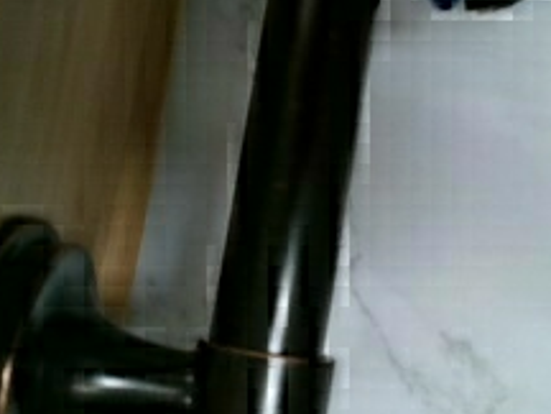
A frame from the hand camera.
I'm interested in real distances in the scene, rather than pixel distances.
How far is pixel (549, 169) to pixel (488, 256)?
3.1 cm
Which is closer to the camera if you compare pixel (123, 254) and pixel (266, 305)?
pixel (266, 305)
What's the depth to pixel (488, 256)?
22.4 cm
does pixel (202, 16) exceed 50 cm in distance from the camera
no
